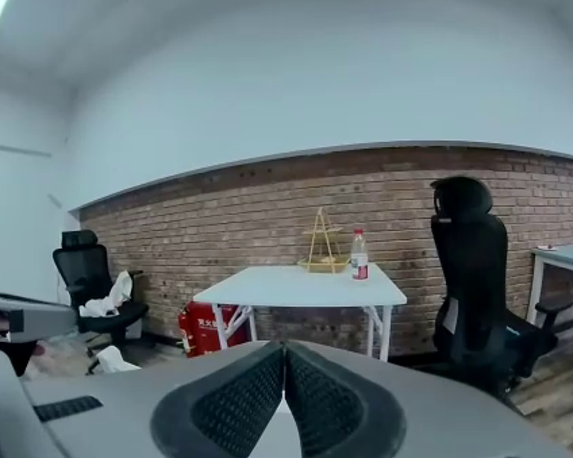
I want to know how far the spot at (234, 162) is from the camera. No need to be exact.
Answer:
Approximately 124 cm.
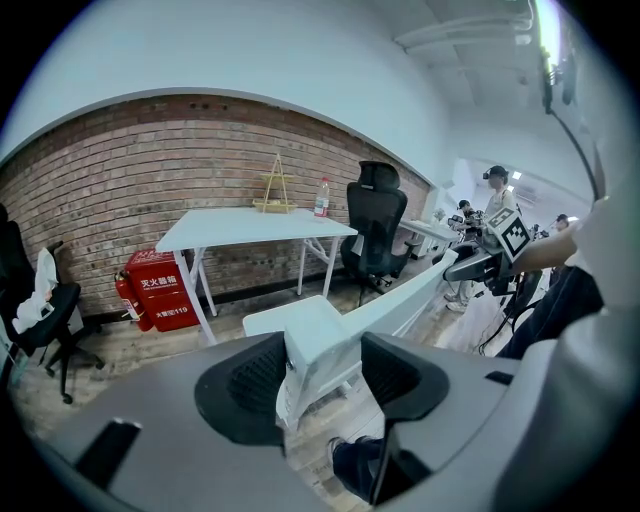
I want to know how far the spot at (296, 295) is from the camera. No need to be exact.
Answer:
Approximately 136 cm.
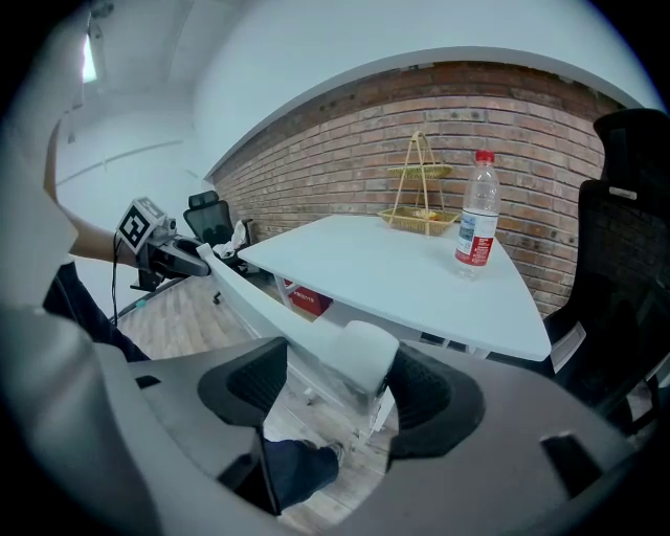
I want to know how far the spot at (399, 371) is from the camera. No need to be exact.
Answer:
Approximately 8 cm.
